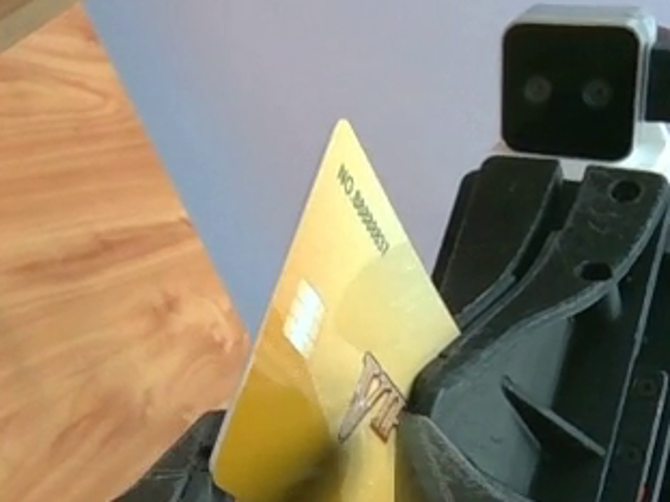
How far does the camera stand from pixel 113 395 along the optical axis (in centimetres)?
55.6

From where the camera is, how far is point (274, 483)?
131 mm

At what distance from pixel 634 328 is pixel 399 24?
0.546 meters

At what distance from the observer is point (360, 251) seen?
0.145 metres

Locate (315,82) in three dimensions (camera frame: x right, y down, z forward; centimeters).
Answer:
(-1.6, -13.5, 76.8)

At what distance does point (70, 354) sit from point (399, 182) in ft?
1.081

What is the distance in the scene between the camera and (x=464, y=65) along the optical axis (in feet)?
2.426

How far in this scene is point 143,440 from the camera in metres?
0.562

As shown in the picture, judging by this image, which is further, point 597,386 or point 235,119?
point 235,119

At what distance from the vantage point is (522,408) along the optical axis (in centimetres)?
20.5

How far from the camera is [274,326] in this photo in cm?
12.5

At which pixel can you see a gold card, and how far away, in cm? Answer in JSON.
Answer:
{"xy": [341, 337], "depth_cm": 14.3}

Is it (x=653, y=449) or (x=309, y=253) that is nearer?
(x=309, y=253)

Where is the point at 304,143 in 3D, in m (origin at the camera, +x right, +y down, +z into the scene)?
(-0.025, -0.087, 0.777)

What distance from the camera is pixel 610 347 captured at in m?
0.237

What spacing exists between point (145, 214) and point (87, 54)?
0.139 meters

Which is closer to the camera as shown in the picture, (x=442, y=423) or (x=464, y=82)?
(x=442, y=423)

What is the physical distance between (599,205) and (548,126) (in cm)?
5.2
